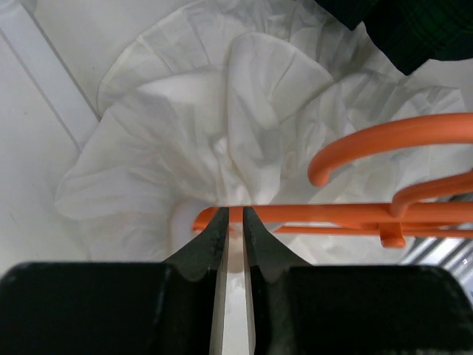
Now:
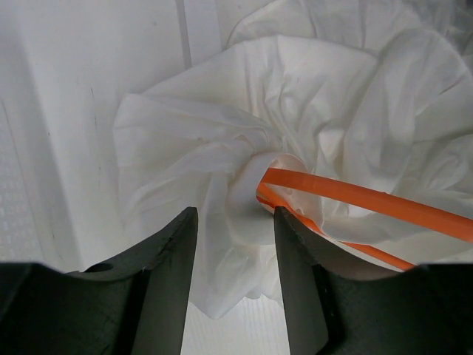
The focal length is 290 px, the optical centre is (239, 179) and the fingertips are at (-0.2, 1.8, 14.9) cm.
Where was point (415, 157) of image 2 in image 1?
[286, 134]
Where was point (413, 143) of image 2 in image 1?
[280, 123]
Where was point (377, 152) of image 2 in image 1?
[256, 146]
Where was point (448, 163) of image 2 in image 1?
[312, 129]
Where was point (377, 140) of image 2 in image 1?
[252, 137]
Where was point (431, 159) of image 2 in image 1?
[299, 130]
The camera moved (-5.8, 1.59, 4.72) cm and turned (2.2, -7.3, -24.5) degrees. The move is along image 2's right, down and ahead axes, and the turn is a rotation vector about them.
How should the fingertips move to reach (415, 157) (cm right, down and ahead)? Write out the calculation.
Same point in image 1: (286, 134)
Lens distortion: small
Corrected for the turn = (286, 134) rotated by (-2.2, 7.3, 24.5) degrees = (336, 176)
Shift in x = 336 − 415 = -79 px
Pixels from centre = 336 − 239 = 97 px
Depth = (focal length × move right − pixels from centre × move ahead) ÷ shift = (290 × (-5.8) − 97 × 4.72) ÷ (-79) = (-1682 − 457.84) ÷ (-79) = -2139.84 ÷ (-79) = 27.1 cm
Right of the camera ≈ 16.7 cm
Down from the camera ≈ -2.2 cm
Offset = (right, down, depth) − fingertips = (16.7, -2.2, 27.1) − (-0.2, 1.8, 14.9) = (16.9, -4.0, 12.2) cm
Between the fingers? no
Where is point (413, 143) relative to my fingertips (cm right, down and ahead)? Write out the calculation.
Same point in image 1: (280, 123)
Lens distortion: small
Corrected for the turn = (280, 123) rotated by (-2.2, 7.3, 24.5) degrees = (335, 163)
Shift in x = 335 − 413 = -78 px
Pixels from centre = 335 − 239 = 96 px
Depth = (focal length × move right − pixels from centre × move ahead) ÷ shift = (290 × (-5.8) − 96 × 4.72) ÷ (-78) = (-1682 − 453.12) ÷ (-78) = -2135.12 ÷ (-78) = 27.4 cm
Right of the camera ≈ 16.7 cm
Down from the camera ≈ -3.5 cm
Offset = (right, down, depth) − fingertips = (16.7, -3.5, 27.4) − (-0.2, 1.8, 14.9) = (16.9, -5.3, 12.5) cm
Between the fingers? no
